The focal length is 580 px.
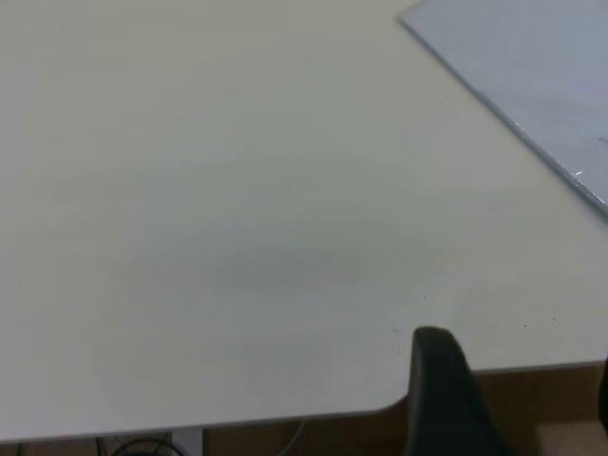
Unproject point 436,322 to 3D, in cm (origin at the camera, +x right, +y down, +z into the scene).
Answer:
(10.4, 7.2, 48.0)

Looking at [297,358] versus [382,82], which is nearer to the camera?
[297,358]

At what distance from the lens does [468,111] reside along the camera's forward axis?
571 millimetres

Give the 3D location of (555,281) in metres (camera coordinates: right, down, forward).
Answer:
(0.207, 0.040, 0.497)

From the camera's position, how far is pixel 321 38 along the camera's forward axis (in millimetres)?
606

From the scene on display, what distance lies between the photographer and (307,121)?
0.562 metres

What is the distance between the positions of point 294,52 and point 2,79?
28.7cm

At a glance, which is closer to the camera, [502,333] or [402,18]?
[502,333]

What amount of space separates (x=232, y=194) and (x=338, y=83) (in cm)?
16.2

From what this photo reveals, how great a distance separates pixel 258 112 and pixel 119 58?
0.155 metres

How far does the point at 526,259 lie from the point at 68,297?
0.386 metres

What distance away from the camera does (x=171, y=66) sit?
58.5cm

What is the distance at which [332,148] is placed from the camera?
0.549 meters

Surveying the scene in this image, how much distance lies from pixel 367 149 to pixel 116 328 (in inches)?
10.73

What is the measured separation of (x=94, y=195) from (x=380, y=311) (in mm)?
272

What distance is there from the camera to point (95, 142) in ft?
1.788

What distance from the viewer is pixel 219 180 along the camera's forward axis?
53.1 cm

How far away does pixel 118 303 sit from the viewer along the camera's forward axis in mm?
479

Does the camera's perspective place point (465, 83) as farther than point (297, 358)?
Yes

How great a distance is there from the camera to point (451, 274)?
1.633ft

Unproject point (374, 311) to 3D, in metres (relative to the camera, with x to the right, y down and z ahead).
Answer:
(0.053, 0.063, 0.482)
